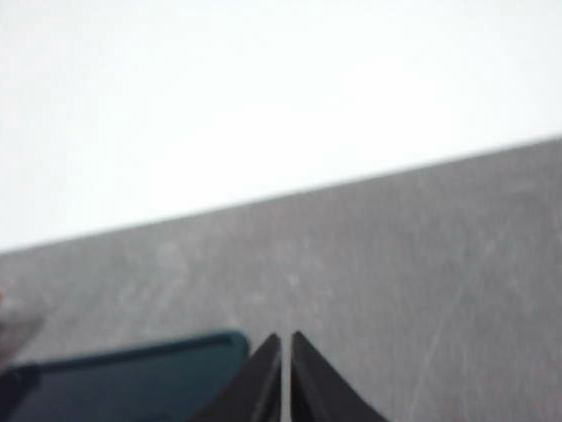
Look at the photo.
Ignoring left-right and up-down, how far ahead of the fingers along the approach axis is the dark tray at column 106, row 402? Close to 8.3in.
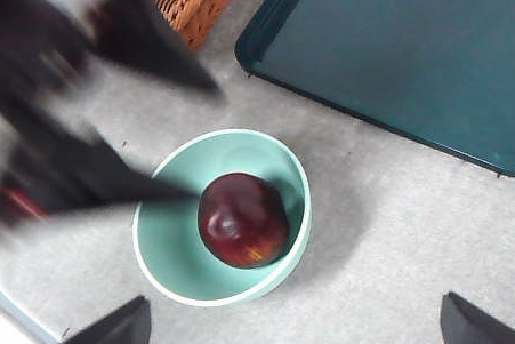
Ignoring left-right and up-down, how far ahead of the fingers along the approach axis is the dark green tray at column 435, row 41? Close to 12.0in.
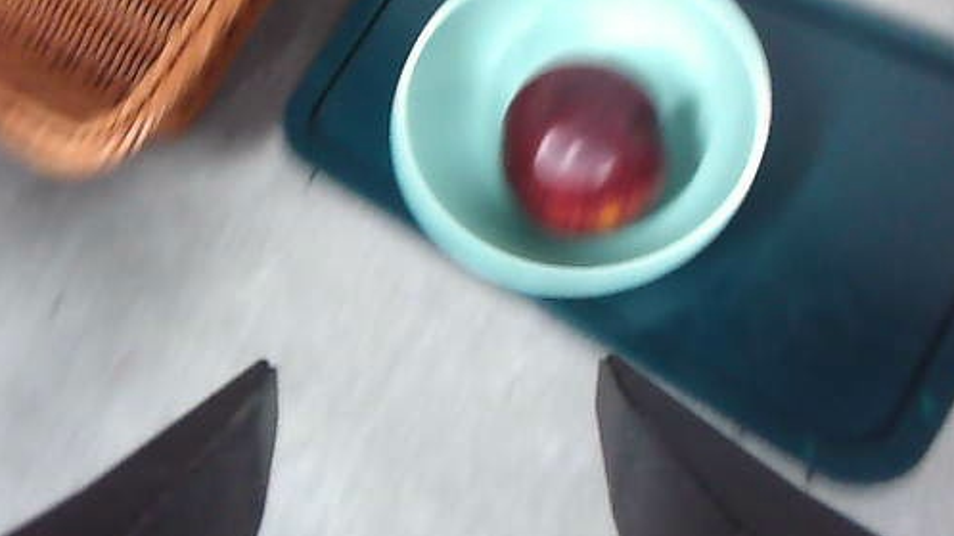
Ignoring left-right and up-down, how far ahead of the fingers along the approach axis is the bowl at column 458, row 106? Close to 8.1in.
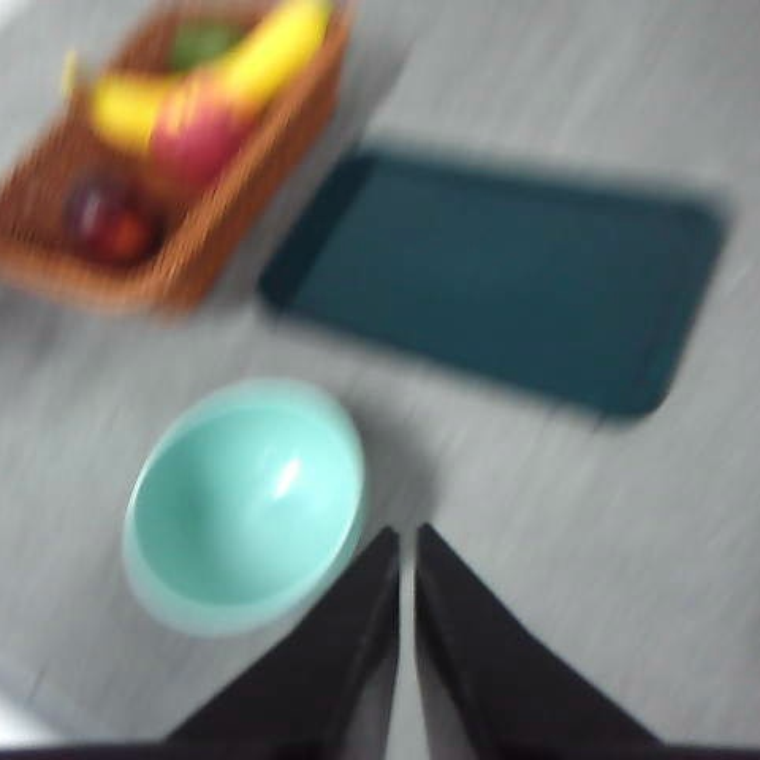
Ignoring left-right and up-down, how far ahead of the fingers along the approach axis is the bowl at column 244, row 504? Close to 9.5in.
